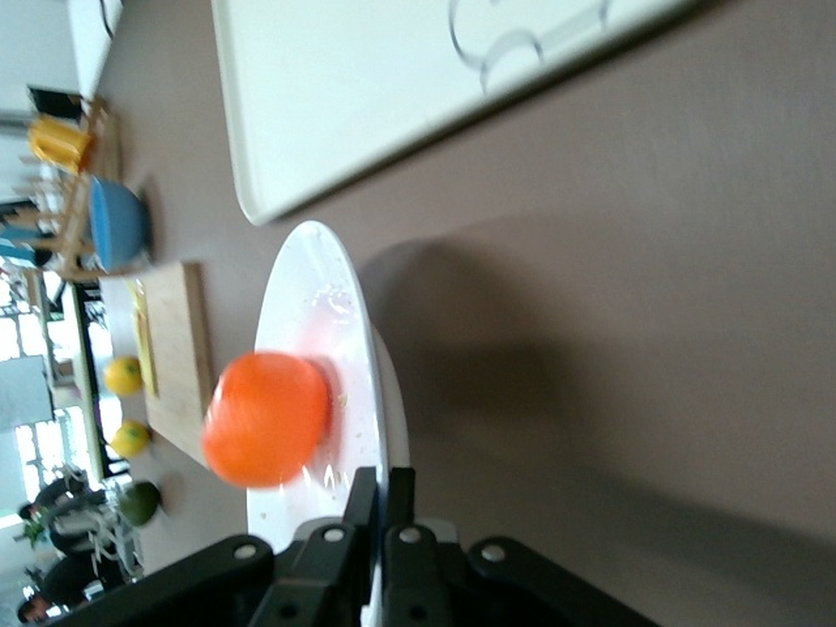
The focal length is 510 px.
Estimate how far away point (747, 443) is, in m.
0.154
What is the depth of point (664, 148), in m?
0.163
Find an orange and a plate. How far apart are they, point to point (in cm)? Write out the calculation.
Orange: pixel (265, 417), depth ≈ 23.1 cm
Plate: pixel (295, 281), depth ≈ 25.8 cm
Difference in the image plane ≈ 6.4 cm
Depth difference = 25.8 − 23.1 = 2.7 cm
Distance = √(difference in the image plane² + depth difference²) = √(6.4² + 2.7²) = 6.9 cm
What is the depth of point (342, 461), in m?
0.234
